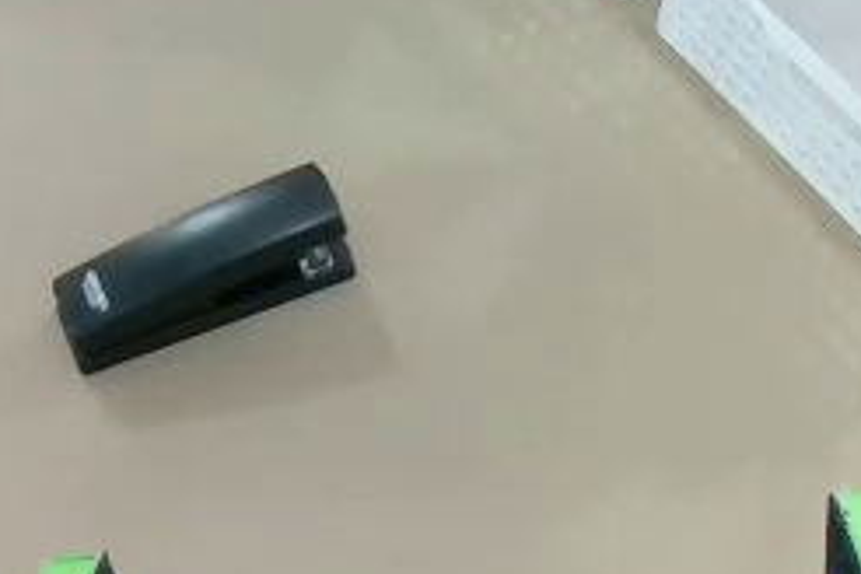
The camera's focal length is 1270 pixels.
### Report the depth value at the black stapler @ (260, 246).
479 millimeters

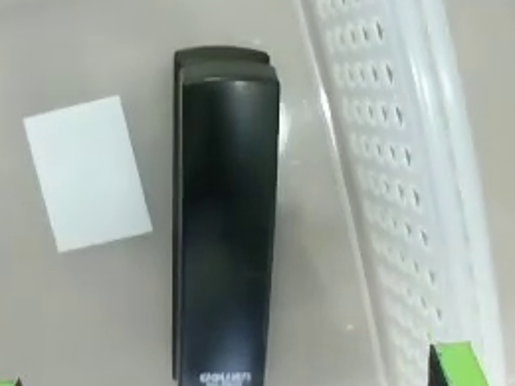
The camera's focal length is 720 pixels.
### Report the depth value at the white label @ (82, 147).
251 millimeters

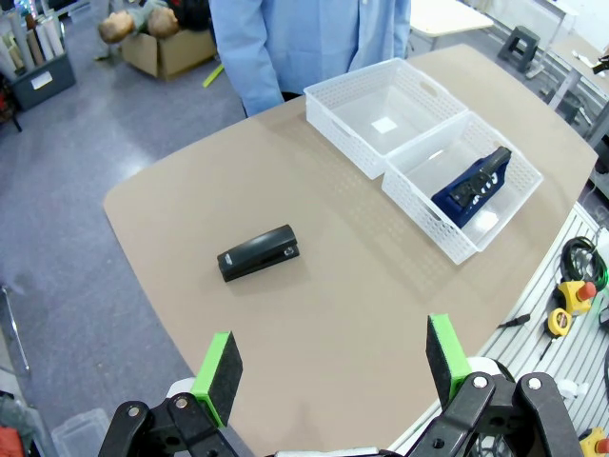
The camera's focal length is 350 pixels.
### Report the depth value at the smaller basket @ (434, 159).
662 millimeters

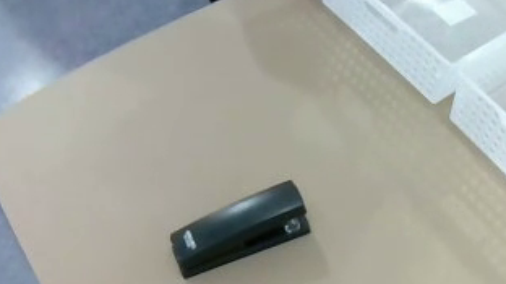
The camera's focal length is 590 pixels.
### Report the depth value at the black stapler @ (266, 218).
479 millimeters

